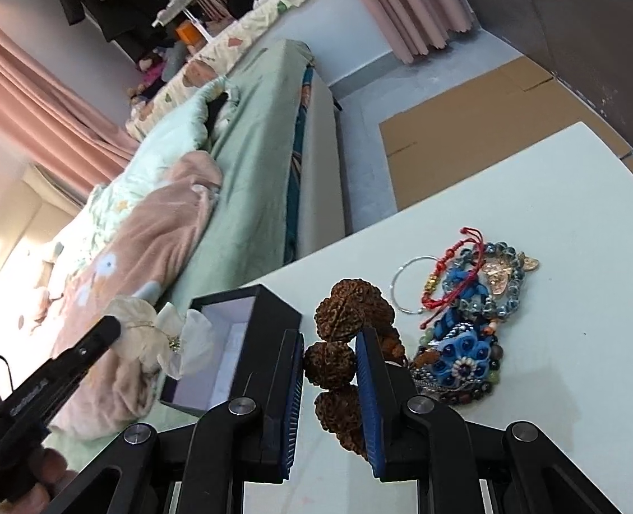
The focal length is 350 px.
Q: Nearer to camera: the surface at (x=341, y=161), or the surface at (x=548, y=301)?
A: The surface at (x=548, y=301) sits closer.
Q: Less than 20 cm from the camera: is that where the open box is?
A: nope
